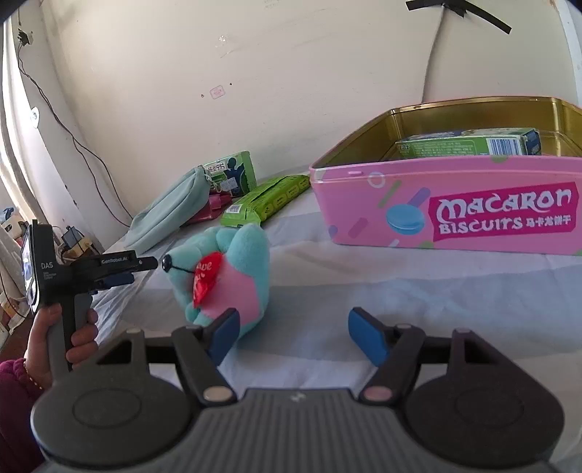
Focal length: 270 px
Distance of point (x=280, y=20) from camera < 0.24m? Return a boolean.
false
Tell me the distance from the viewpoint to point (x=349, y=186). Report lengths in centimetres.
19.6cm
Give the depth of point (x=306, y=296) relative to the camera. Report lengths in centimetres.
20.5cm
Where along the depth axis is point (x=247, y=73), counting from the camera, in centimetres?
45.5cm
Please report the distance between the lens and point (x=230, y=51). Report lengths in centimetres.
42.9cm
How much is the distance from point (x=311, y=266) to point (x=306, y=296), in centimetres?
3.6cm
